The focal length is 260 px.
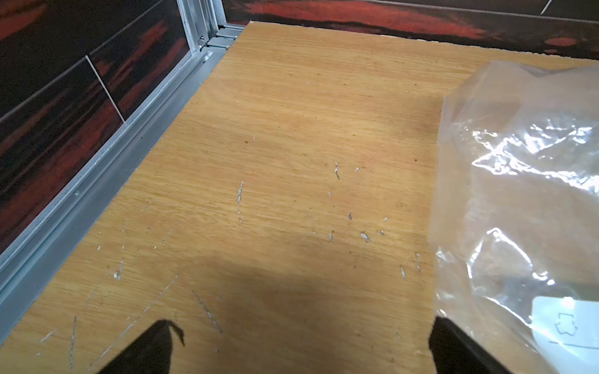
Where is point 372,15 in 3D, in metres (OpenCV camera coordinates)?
(0.099, -0.219, 0.357)

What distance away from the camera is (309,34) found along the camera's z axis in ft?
1.24

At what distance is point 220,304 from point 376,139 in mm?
186

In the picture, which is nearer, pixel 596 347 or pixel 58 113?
pixel 596 347

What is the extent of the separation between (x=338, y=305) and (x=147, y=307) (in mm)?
120

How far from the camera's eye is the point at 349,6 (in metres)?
0.35

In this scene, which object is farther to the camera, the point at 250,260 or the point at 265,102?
the point at 265,102

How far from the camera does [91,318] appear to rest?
0.16m

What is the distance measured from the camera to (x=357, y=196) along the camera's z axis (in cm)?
21.4

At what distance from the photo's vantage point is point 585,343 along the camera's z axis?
14.2cm

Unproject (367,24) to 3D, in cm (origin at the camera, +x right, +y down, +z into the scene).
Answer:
(9.5, -21.3, 36.7)

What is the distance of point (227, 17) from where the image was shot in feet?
1.31

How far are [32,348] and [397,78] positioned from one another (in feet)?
1.23

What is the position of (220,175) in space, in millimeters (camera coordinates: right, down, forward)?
(-68, -9, 228)

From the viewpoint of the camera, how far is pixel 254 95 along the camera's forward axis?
11.56 inches

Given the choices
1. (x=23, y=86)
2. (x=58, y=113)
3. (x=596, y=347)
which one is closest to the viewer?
(x=596, y=347)

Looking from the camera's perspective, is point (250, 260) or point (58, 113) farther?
point (58, 113)

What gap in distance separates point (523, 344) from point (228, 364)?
0.551ft

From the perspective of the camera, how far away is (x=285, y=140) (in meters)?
0.25

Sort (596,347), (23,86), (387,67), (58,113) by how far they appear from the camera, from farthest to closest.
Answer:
(387,67), (58,113), (23,86), (596,347)

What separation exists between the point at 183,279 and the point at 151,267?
26 millimetres

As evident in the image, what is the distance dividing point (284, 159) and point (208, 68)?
0.623ft

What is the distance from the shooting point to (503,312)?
16.3cm
